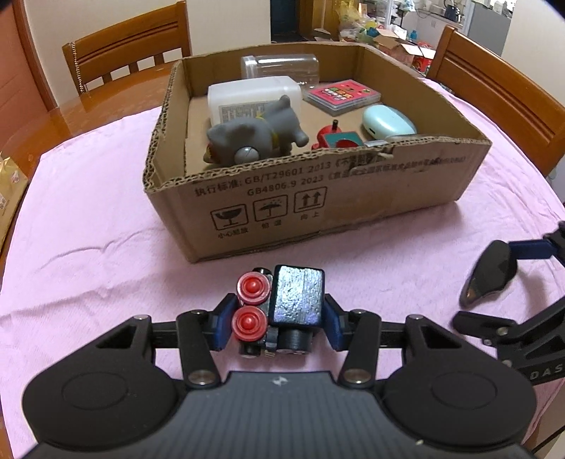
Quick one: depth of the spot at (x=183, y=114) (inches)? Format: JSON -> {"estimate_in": 9}
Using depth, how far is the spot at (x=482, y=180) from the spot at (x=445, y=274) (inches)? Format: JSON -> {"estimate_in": 6}
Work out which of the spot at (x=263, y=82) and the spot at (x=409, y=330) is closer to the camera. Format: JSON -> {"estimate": "spot at (x=409, y=330)"}
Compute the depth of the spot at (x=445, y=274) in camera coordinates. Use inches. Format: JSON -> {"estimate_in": 7}
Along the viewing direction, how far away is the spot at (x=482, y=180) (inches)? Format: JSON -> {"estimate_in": 9}
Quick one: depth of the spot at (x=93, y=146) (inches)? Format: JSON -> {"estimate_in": 11}
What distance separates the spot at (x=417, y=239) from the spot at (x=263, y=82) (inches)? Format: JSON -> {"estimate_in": 8}
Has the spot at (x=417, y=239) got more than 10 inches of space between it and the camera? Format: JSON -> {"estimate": false}
